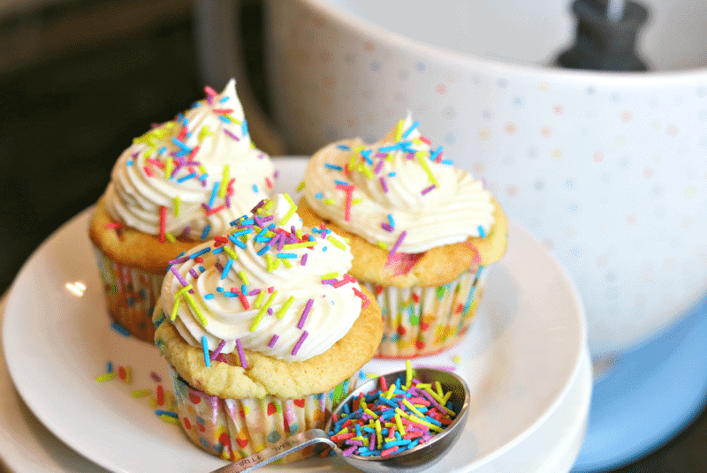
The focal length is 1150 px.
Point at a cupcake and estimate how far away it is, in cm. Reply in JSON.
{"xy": [264, 332], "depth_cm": 35.3}
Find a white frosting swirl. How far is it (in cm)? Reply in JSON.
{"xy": [265, 278], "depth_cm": 35.7}
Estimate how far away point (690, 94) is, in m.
0.43
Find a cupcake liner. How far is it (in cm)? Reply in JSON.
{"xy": [253, 417], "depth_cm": 36.8}
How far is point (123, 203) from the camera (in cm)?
41.7
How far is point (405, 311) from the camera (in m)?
0.42
